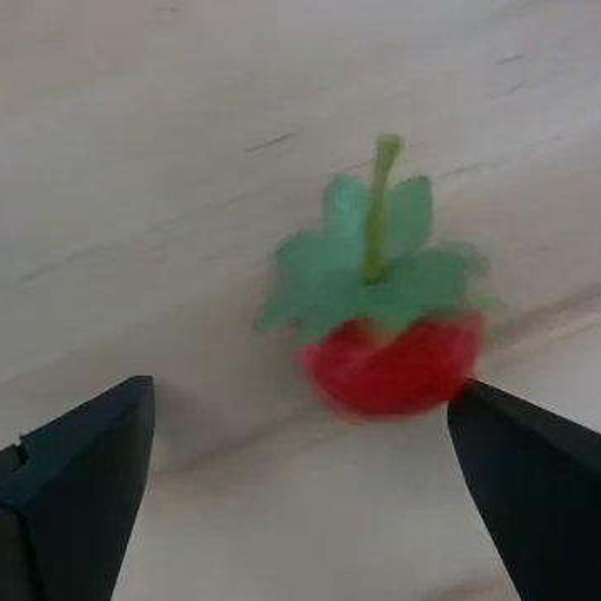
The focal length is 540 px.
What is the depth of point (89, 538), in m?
0.075
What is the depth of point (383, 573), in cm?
12.7
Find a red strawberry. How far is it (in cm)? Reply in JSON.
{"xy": [393, 378], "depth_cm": 8.8}
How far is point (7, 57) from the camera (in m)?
0.096
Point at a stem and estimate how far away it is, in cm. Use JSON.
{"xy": [389, 142], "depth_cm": 10.2}
